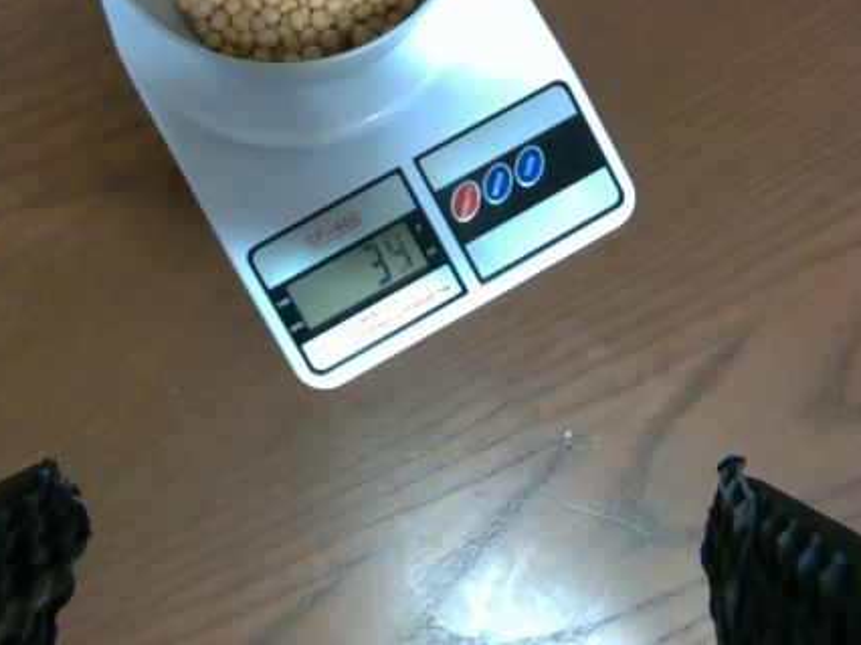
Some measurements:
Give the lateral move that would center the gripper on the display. 0.005 metres to the left
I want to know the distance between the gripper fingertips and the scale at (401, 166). 0.174 metres
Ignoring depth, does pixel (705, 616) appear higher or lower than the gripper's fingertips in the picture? lower
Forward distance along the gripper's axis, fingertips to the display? 0.159 metres
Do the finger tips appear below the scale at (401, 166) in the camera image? yes
